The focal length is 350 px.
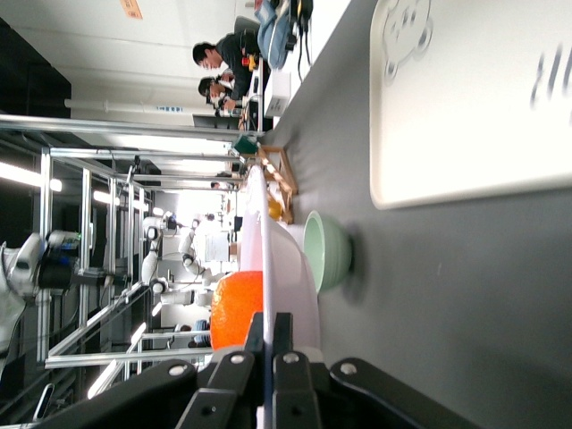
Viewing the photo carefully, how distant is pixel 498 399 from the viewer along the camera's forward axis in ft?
0.836

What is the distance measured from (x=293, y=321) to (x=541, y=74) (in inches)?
8.64

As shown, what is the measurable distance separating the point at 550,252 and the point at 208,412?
0.226m

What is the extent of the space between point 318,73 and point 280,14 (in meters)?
0.468

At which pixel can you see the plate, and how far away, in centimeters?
(290, 269), 18.4 centimeters

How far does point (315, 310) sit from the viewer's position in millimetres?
182

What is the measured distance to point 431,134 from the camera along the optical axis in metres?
0.340

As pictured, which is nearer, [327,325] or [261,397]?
[261,397]

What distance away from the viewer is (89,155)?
75.14 inches

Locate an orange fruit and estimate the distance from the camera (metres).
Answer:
(239, 307), 0.223 metres

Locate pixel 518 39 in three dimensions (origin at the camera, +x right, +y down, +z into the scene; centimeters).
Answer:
(16.0, -12.2, 23.8)

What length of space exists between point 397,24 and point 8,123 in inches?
57.96

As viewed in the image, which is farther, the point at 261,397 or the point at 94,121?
the point at 94,121

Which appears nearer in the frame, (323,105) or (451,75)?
(451,75)

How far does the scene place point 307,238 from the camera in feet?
2.047

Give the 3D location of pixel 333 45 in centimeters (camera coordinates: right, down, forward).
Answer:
(8.8, -33.1, 66.7)

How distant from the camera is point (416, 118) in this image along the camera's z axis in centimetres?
36.8

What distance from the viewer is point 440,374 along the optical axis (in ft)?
1.055

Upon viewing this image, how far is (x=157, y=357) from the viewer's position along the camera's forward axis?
2096 millimetres
